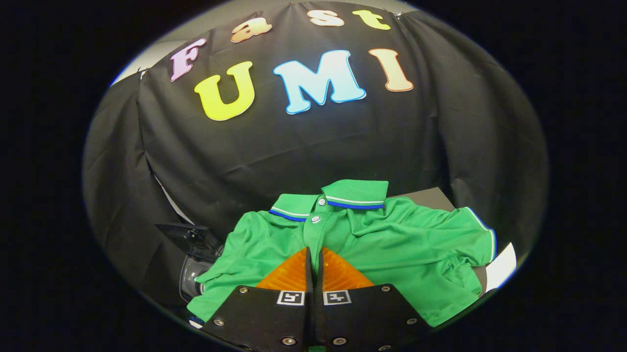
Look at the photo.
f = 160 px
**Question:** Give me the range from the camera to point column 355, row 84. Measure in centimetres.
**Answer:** 53.3cm.

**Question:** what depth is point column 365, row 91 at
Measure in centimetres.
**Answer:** 54.4cm.

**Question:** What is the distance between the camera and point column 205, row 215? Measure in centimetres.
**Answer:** 73.3cm.

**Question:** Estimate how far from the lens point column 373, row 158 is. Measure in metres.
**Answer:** 0.700m.

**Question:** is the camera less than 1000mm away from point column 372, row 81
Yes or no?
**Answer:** Yes.

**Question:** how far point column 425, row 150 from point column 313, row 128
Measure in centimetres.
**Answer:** 58.5cm.

